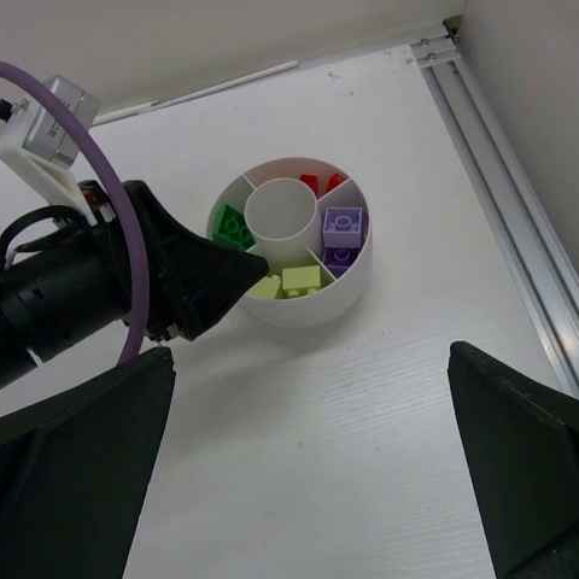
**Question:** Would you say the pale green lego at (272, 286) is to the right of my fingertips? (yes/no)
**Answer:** No

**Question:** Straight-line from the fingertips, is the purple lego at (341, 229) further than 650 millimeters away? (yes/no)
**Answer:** No

